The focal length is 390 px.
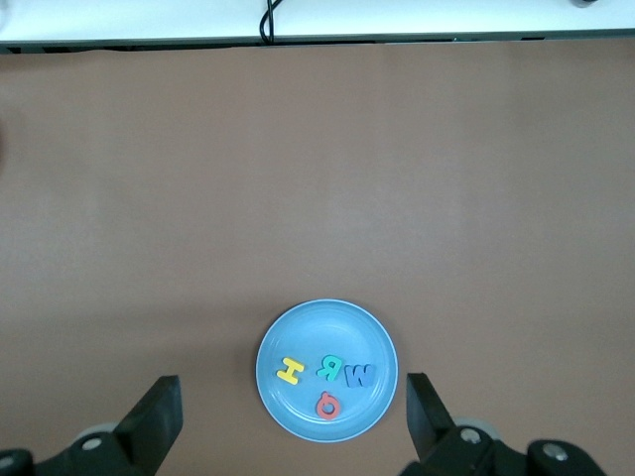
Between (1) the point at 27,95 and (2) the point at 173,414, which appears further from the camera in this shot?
(1) the point at 27,95

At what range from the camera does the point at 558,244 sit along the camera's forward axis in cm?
57.3

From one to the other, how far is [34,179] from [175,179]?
211 millimetres

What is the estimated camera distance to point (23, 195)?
0.566 metres

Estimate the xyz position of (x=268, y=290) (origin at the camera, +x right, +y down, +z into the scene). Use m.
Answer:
(-0.075, 0.074, 0.563)

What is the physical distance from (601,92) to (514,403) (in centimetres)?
49.3

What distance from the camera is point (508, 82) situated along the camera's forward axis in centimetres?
58.9

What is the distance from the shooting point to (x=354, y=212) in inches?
22.52

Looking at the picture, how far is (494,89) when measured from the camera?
0.588 meters

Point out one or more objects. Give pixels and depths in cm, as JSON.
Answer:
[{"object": "blue plate", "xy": [375, 342], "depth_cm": 55.1}]

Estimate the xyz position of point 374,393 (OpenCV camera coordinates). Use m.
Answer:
(0.078, 0.218, 0.544)

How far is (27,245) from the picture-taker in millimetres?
561

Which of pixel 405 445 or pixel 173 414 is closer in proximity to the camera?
pixel 173 414

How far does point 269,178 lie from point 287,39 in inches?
8.84

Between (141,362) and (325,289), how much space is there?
0.288 meters

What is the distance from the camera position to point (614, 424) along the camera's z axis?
1.822 feet

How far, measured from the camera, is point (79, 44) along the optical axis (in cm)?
59.3
